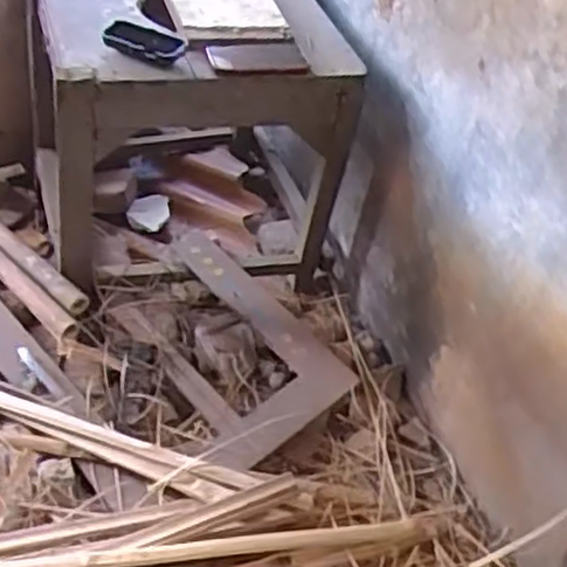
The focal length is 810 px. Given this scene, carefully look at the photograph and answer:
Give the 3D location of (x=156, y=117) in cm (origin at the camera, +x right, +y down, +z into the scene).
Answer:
(-17.1, -22.2, 107.6)

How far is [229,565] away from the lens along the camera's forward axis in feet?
3.220

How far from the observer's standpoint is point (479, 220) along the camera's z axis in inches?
40.39

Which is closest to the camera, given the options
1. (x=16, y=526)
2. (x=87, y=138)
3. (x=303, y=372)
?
(x=16, y=526)

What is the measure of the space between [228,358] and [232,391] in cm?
5.0

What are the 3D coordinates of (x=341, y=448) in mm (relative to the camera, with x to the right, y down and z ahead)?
(82, 232, 1163)

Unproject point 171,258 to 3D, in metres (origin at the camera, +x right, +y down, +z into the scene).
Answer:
(-0.187, -0.041, 1.352)

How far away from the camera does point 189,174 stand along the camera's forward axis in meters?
1.601

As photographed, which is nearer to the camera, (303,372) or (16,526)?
(16,526)

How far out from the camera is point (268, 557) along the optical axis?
99.5 cm

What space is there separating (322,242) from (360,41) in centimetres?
32.8

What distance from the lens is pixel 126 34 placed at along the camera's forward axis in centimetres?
107.4

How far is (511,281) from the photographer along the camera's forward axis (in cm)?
98.5

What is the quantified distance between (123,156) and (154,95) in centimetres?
63.2

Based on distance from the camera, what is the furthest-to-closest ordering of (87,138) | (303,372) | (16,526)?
(303,372) > (87,138) > (16,526)

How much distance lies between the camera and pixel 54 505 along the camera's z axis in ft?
3.380

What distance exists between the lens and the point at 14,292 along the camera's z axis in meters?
1.247

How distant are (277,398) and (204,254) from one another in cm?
30.5

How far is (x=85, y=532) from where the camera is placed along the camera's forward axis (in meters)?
0.993

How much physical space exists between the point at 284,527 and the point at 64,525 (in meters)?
0.273

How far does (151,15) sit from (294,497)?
2.322 feet

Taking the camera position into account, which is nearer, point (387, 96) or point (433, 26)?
point (433, 26)

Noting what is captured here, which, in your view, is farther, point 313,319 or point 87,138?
point 313,319
